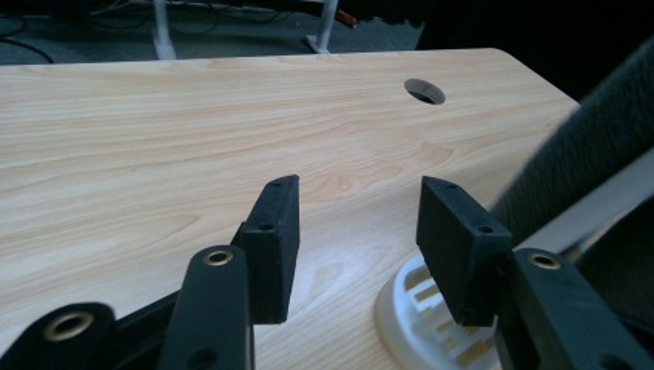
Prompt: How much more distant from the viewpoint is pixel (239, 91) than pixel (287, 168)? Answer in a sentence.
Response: My estimate is 4.7 cm.

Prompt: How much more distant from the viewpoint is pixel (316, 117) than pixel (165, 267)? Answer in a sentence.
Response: My estimate is 12.0 cm.

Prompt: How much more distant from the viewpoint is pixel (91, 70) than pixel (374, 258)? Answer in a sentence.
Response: My estimate is 5.3 cm.

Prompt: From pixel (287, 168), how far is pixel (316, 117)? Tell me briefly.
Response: Roughly 7.2 cm in a straight line.

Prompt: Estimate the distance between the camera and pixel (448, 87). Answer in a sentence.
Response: It's about 40.3 cm away.

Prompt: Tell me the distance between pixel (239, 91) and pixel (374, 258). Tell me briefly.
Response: Close to 18.7 cm.

